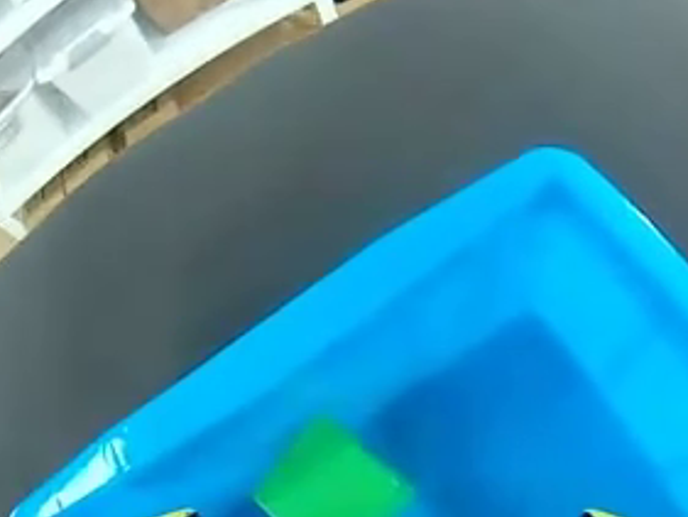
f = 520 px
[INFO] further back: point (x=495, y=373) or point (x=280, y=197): Point (x=280, y=197)
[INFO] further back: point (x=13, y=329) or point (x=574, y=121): Point (x=13, y=329)
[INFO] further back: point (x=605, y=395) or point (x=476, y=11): Point (x=476, y=11)
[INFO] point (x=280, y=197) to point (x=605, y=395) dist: 0.15m
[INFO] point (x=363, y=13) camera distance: 0.27m
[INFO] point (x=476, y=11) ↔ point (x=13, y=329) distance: 0.29m
